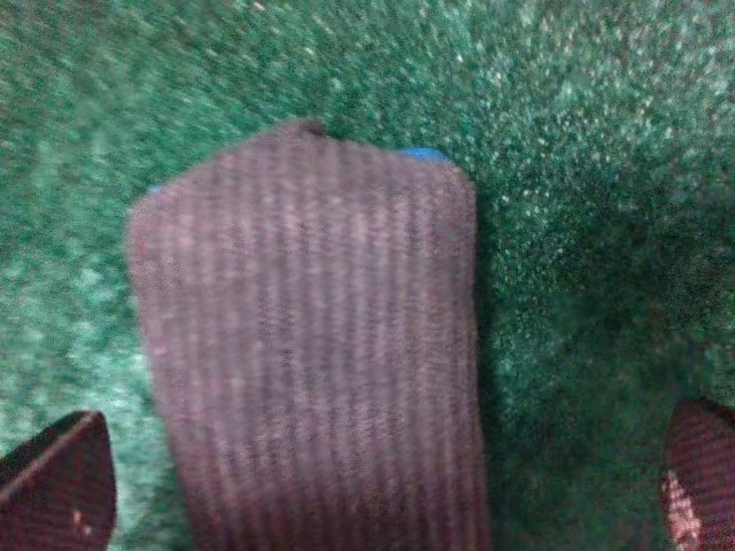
1. Compare point [284, 243] with point [532, 530]: which one is closer to the camera?
Point [284, 243].
2. Distance of the green felt table @ [597, 230] from the lens? A rough figure will do.
Approx. 132mm.
